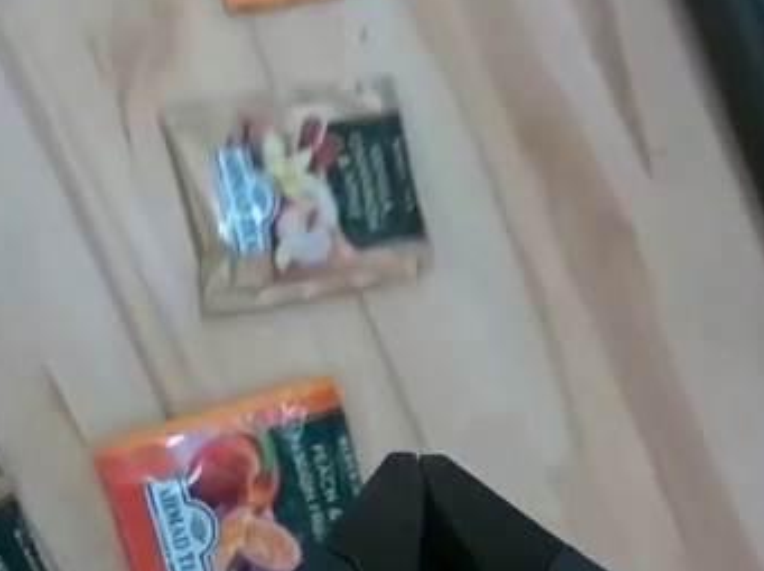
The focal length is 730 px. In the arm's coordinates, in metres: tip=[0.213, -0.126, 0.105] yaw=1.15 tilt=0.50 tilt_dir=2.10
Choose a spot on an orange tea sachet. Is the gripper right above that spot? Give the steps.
Orange tea sachet: at (234, 482)
Spot straight below the gripper: (263, 426)
Gap right in the image ≈ -0.009 m
Gap up in the image ≈ -0.017 m
Image right, in the arm's axes = (cos(yaw), sin(yaw)) = (cos(1.15), sin(1.15)) = (0.408, 0.913)
Image up, in the arm's axes = (-sin(yaw), cos(yaw)) = (-0.913, 0.408)
Move = gap right × image right + gap up × image up = -0.009 × (0.408, 0.913) + (-0.017) × (-0.913, 0.408) = (0.012, -0.015) m
Target = tip + move = (0.213, -0.126) + (0.012, -0.015) = (0.225, -0.141) m
Length of the move = √(0.012² + (-0.015)²) = 0.019 m
Lined up (within 0.02 m)? 0.019 < 0.02, so yes
